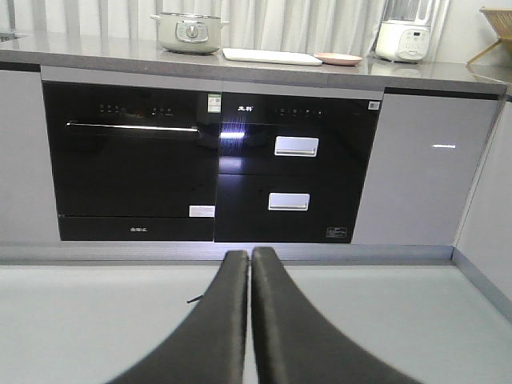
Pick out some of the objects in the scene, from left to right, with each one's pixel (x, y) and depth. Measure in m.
1. black built-in oven: [129, 163], 1.445 m
2. silver cooking pot: [182, 33], 1.462 m
3. white cutting board: [230, 54], 1.537 m
4. black built-in oven: [292, 168], 1.537 m
5. brown shallow bowl: [334, 58], 1.566 m
6. white kitchen appliance: [404, 35], 1.780 m
7. wooden dish rack: [500, 19], 1.855 m

